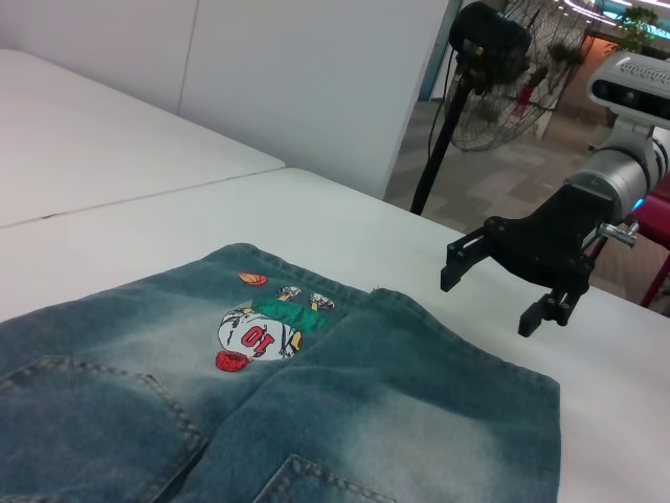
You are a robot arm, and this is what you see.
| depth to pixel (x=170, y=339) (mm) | 435 |
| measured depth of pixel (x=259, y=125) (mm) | 1026 |
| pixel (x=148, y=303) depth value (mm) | 462 |
